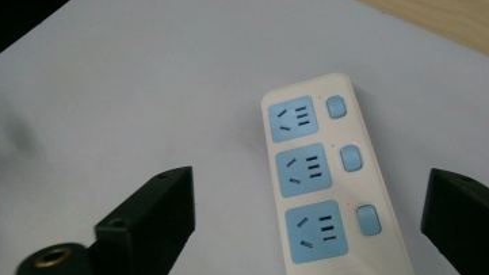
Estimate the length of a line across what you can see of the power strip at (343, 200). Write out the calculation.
True span ~ 6.8 cm
Edges: (278, 212), (387, 193)
Span in the image = sqrt((387 - 278)**2 + (212 - 193)**2) = 111 px
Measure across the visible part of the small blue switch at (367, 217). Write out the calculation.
True span ~ 1.6 cm
Edges: (364, 207), (372, 234)
Span in the image = sqrt((372 - 364)**2 + (234 - 207)**2) = 28 px
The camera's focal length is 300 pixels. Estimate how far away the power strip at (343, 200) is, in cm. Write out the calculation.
Depth = focal length * true span / span in the image = 300 * 6.8 / 111 = 18.4 cm
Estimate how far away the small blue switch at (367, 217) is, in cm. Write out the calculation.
Depth = focal length * true span / span in the image = 300 * 1.6 / 28 = 17.1 cm
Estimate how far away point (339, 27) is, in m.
0.280
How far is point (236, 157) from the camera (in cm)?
24.9
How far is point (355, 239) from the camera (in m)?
0.173
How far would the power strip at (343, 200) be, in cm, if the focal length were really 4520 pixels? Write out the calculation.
Depth = focal length * true span / span in the image = 4520 * 6.8 / 111 = 276.9 cm
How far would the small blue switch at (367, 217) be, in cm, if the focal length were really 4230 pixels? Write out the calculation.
Depth = focal length * true span / span in the image = 4230 * 1.6 / 28 = 241.7 cm
